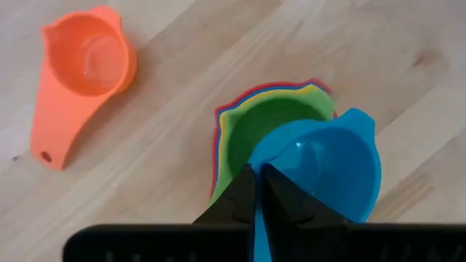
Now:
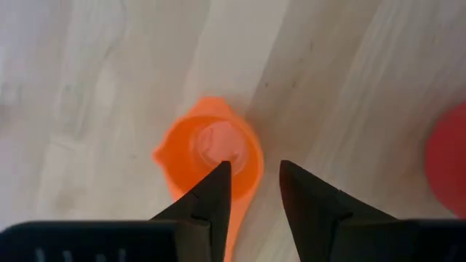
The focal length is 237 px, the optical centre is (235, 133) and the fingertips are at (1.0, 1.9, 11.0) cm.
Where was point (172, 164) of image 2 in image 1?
[57, 48]
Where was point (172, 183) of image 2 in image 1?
[51, 65]
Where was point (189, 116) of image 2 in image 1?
[89, 12]
